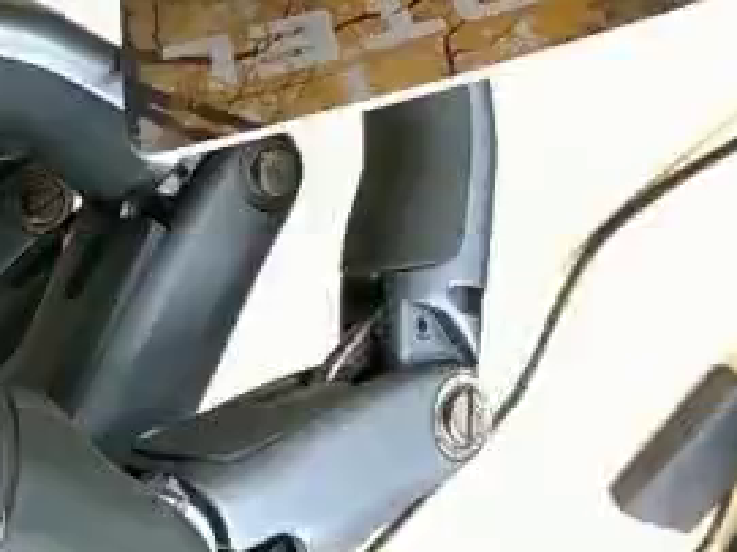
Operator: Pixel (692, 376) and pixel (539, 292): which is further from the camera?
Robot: pixel (692, 376)
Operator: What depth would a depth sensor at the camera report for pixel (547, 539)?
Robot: 19.1 inches
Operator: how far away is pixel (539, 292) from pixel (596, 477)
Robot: 4.8 inches
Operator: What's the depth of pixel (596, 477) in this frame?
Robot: 18.6 inches
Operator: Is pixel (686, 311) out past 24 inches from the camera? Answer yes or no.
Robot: no
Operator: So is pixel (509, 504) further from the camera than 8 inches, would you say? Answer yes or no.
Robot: yes
